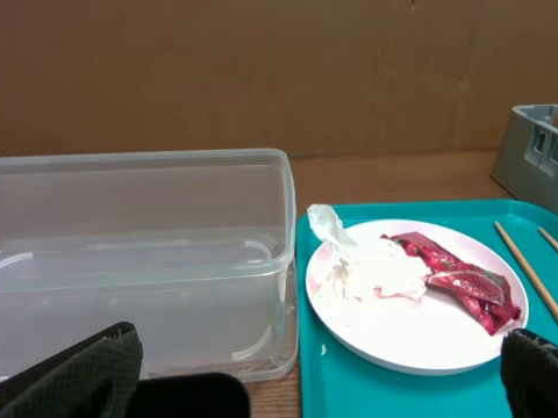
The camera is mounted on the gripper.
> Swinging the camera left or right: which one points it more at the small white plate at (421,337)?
right
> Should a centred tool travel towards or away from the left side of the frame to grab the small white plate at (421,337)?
away from
